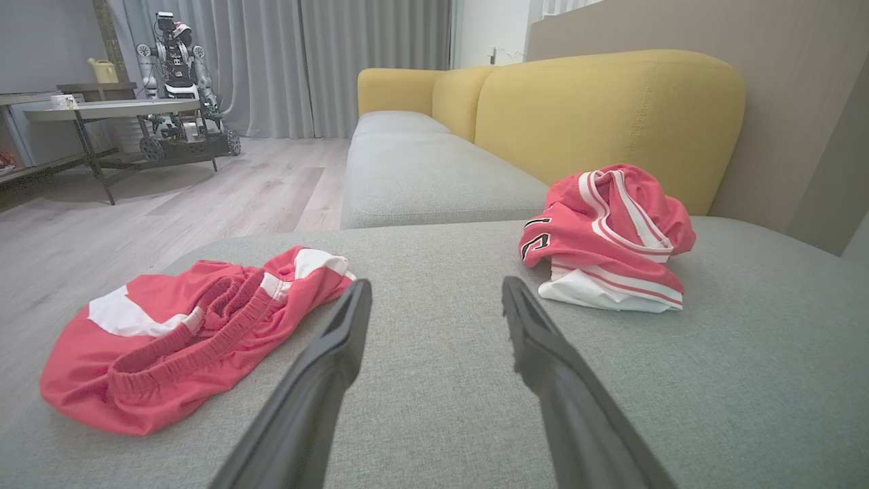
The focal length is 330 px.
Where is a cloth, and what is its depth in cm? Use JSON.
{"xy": [611, 228], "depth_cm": 36.4}
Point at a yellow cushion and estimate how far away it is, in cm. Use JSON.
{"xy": [641, 107], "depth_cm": 67.5}
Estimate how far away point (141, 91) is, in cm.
241.1
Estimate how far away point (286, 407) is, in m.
0.064
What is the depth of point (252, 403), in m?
0.242
